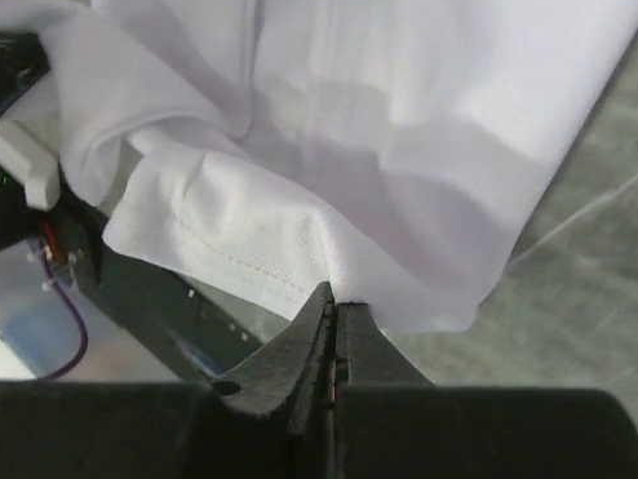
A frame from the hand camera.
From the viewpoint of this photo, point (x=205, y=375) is 395 mm away.
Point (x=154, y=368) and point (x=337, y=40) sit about 383 mm from each other.
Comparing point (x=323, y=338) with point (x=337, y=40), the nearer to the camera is point (x=323, y=338).
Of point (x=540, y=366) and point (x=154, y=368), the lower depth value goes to point (x=540, y=366).
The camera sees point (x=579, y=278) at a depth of 163 mm.
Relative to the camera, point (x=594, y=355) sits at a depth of 173 mm.
